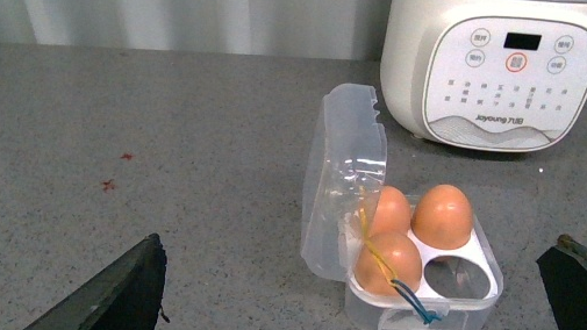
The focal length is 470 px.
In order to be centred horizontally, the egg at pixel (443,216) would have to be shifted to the left.
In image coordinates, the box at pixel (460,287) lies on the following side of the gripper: right.
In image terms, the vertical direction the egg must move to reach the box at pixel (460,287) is down.
